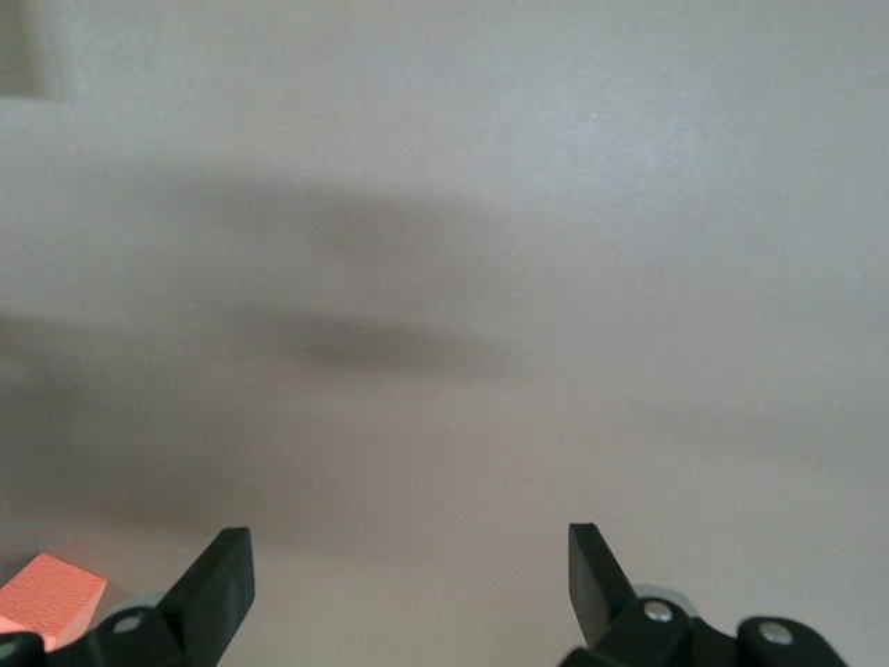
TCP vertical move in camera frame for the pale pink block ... down
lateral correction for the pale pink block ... left: 30.3 centimeters
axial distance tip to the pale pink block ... 24.4 centimeters
